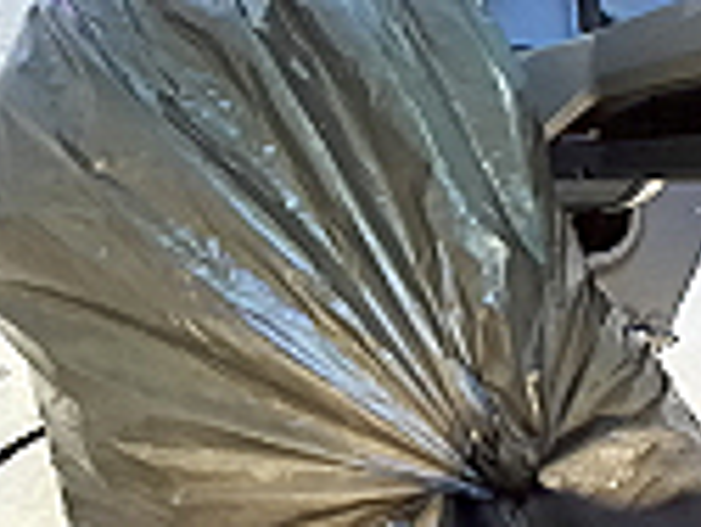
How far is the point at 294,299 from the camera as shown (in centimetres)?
12.6

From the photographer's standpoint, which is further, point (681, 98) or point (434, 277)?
point (681, 98)

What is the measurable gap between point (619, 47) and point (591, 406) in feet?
0.618

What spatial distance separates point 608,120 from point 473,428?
200mm

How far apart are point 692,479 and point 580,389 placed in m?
0.044

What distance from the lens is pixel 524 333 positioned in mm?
124

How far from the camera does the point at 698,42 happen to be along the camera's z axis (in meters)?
0.196

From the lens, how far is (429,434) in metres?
0.115

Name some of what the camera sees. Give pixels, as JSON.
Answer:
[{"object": "trash bag", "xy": [249, 266]}]

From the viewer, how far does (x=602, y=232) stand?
465 mm

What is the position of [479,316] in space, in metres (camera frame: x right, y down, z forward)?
(0.032, 0.013, 0.123)

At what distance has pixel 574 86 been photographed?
0.252m

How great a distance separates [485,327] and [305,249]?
1.90 inches

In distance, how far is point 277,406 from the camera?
126mm

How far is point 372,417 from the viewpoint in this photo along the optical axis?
118 mm

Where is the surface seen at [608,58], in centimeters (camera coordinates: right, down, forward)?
(12.5, -10.0, 23.7)

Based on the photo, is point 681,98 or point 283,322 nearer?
point 283,322
